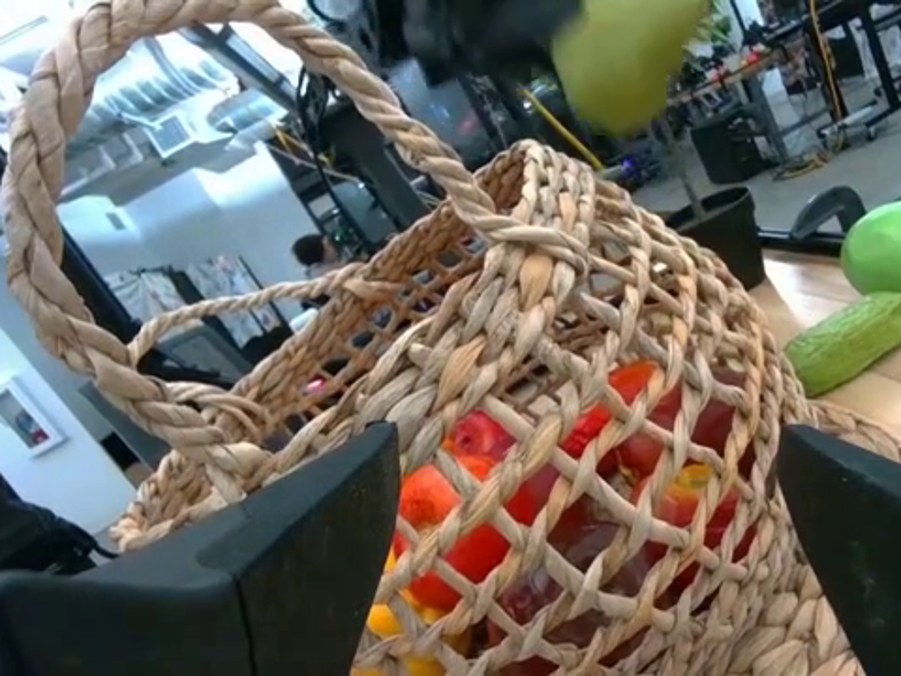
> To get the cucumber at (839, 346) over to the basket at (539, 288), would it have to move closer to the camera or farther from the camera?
closer
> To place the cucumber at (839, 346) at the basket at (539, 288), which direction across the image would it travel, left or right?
left
